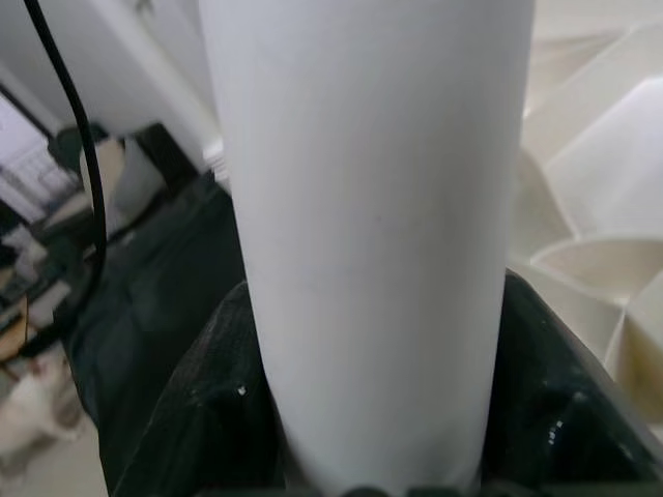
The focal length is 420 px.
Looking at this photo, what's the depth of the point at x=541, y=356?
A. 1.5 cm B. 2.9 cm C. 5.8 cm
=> C.
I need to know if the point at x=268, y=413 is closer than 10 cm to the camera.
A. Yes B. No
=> A.
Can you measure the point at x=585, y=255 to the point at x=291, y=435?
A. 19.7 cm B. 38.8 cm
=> A.
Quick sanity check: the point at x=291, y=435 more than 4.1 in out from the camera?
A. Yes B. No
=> B.
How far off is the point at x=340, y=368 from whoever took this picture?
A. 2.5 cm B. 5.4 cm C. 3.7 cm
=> B.
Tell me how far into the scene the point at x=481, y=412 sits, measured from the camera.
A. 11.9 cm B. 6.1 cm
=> B.
